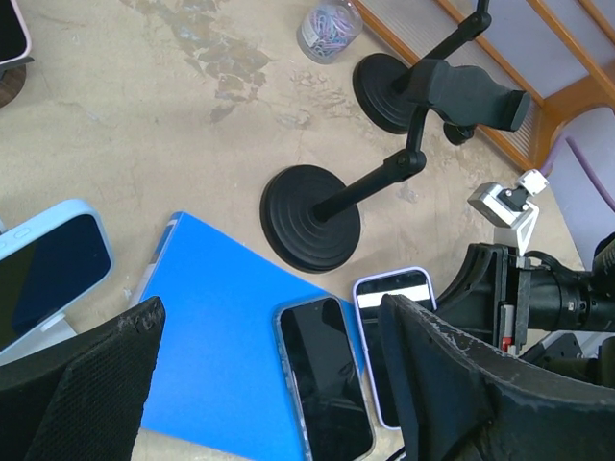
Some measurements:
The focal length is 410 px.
Left or right: which way must the jaws travel to line up with the phone seen at <321, 375>? Reply in plain English. Answer: Hmm, right.
What depth does the camera see the phone seen at <321, 375> at? Reply in plain English. Answer: Looks like 37.0 cm.
